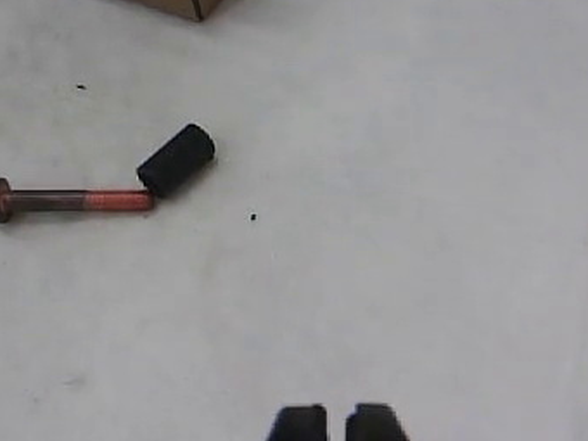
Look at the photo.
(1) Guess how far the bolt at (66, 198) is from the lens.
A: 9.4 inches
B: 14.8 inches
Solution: B
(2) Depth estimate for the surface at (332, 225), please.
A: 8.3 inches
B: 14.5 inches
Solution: B
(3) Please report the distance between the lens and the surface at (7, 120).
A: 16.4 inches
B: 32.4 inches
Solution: A
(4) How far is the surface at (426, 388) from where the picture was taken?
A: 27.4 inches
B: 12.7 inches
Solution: B
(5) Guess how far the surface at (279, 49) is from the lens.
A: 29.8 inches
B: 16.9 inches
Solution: B
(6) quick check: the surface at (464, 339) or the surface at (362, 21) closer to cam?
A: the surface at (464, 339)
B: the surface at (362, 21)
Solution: A
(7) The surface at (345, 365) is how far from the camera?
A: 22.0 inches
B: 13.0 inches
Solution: B
